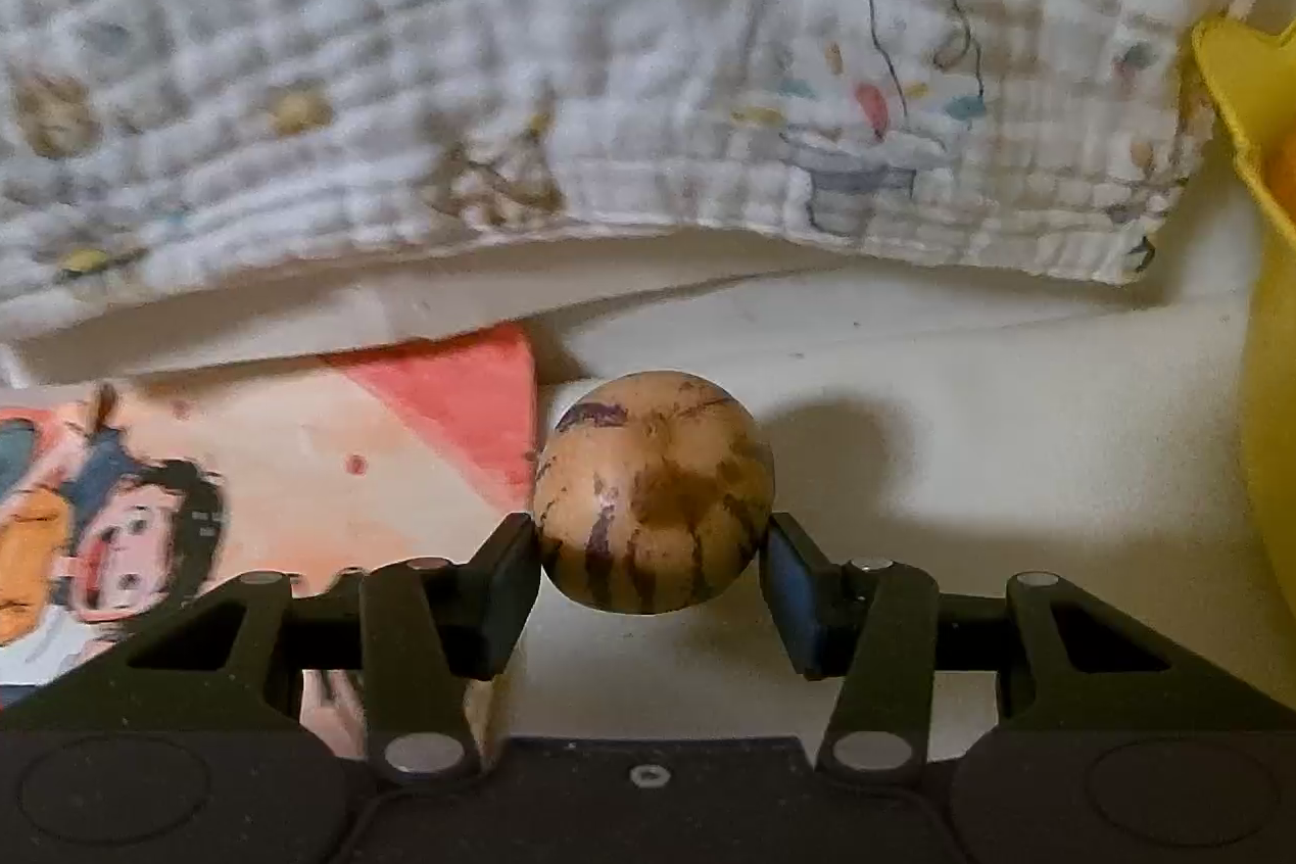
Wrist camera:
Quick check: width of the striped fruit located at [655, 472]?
4.3 centimeters
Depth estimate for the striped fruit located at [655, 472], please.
12.5 centimeters
